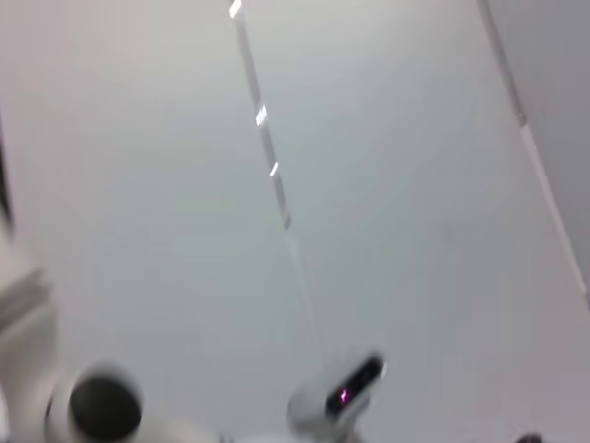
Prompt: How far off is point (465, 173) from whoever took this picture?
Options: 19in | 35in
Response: 35in

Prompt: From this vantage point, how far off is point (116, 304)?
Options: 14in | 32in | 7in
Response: 32in

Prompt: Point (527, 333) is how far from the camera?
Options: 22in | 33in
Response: 33in

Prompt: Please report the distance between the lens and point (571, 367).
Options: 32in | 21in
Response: 32in

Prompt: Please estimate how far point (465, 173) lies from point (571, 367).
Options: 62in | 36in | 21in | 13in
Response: 13in

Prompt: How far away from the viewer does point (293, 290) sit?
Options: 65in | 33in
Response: 33in

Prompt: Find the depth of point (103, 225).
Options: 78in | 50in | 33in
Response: 33in

